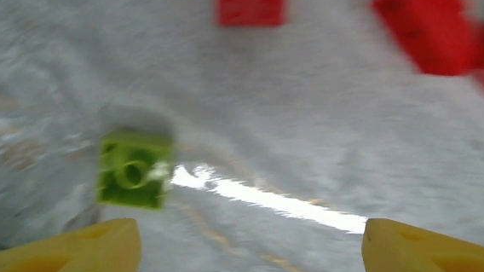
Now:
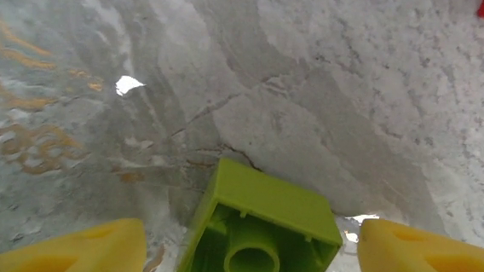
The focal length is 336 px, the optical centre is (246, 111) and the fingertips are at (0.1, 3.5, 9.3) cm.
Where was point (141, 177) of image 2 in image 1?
[80, 155]
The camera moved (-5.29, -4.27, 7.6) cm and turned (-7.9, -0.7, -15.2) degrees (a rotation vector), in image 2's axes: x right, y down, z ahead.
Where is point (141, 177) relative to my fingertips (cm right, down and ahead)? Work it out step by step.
Match in image 1: (80, 155)
Lens distortion: small
With the camera's turn undone = (80, 155) rotated by (7.9, 0.7, 15.2) degrees = (85, 65)
Parallax in y = 65 - 177 = -112 px
Pixels from centre = 65 - 111 = -46 px
Depth = (focal length · move down - pixels from centre · move ahead) / parallax = (336 · (-4.27) - (-46) · 7.6) / (-112) = (-1434.72 - (-349.6)) / (-112) = -1085.12 / (-112) = 9.7 cm
Right of the camera = (x - centre x) · depth / focal length = (141 - 246) · 9.7 / 336 = -3.0 cm
Down from the camera = (y - centre y) · depth / focal length = (177 - 111) · 9.7 / 336 = 1.9 cm
From the fingertips = (right, down, depth) - fingertips = (-3.0, 1.9, 9.7) - (0.1, 3.5, 9.3) = (-3.1, -1.6, 0.4) cm
Between the fingers? maybe
